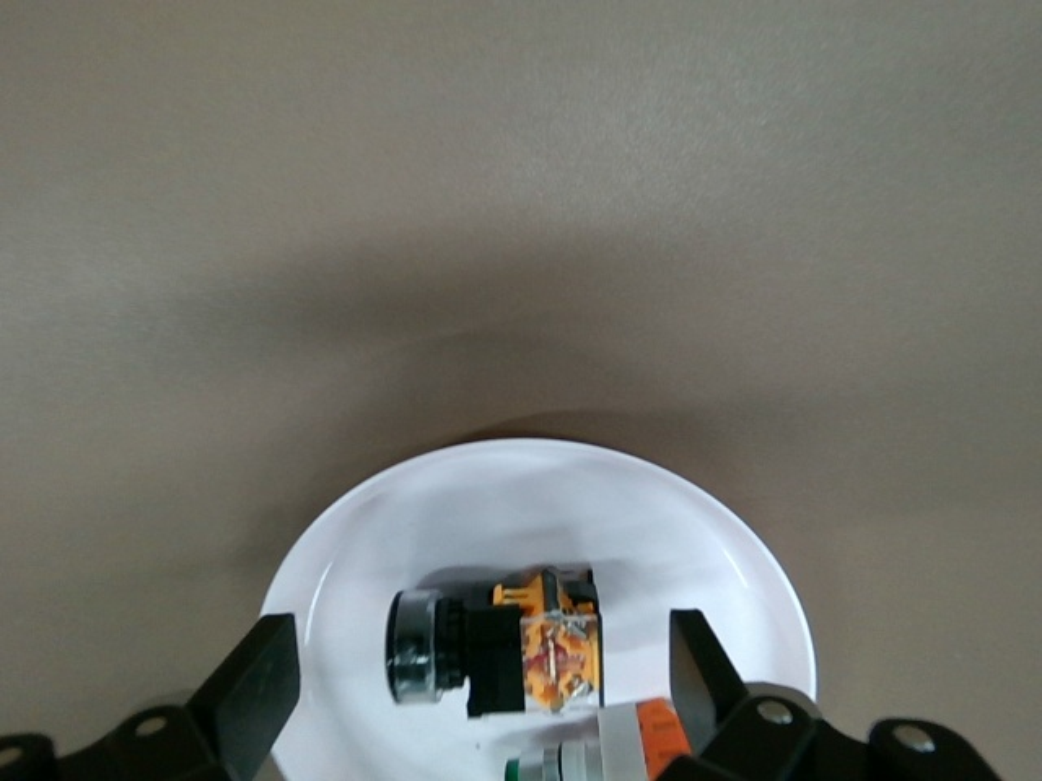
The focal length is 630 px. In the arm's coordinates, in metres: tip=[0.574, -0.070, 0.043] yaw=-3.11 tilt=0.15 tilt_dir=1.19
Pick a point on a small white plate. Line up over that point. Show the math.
Small white plate: pixel (500, 505)
Where the gripper would land: (499, 535)
Offset right in the image ≈ 0.000 m
Offset up in the image ≈ 0.012 m
Image right, in the arm's axes = (cos(yaw), sin(yaw)) = (cos(-3.11), sin(-3.11)) = (-1.000, -0.032)
Image up, in the arm's axes = (-sin(yaw), cos(yaw)) = (0.032, -1.000)
Move = offset right × image right + offset up × image up = 0.000 × (-1.000, -0.032) + 0.012 × (0.032, -1.000) = (0.000, -0.012) m
New position = tip + move = (0.574, -0.070) + (0.000, -0.012) = (0.574, -0.082) m
Length of the move = √(0.000² + (-0.012)²) = 0.012 m
Lined up before the move (within 0.02 m)? 0.012 < 0.02, so yes
